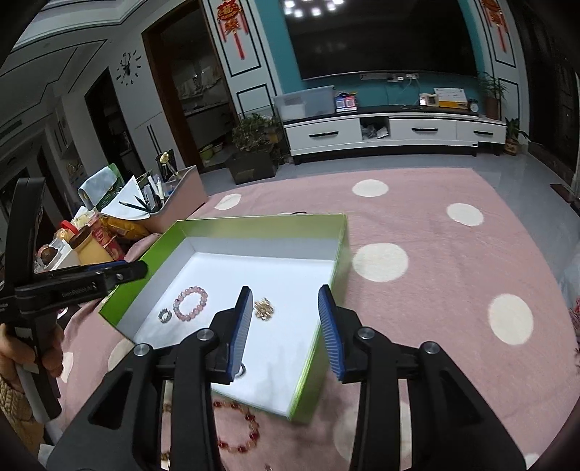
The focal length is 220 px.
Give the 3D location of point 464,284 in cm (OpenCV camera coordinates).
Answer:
(20.8, 5.8, 19.6)

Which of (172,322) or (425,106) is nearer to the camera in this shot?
(172,322)

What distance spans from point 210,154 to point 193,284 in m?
3.224

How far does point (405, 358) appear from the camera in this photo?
6.6 cm

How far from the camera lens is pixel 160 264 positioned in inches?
12.18

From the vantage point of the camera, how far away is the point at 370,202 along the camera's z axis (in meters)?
0.376

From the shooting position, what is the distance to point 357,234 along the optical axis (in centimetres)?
31.8

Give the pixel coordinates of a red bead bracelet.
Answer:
(239, 431)

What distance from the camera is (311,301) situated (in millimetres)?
245

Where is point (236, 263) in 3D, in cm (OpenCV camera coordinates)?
(-7.7, 4.2, 33.1)

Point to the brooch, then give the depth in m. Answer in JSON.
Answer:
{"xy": [263, 309], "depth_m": 0.248}

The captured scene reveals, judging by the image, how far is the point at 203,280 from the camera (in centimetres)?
31.8

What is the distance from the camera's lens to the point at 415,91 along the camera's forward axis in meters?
1.401

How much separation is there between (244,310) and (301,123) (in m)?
1.758

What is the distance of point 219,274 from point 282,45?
2.050m

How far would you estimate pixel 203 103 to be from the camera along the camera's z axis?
11.301 feet

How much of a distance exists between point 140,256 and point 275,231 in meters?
0.349

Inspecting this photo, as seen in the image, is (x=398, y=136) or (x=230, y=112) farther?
(x=230, y=112)

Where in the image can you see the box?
(340, 239)

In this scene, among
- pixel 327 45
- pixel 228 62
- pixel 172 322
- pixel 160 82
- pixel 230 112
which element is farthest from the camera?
pixel 230 112
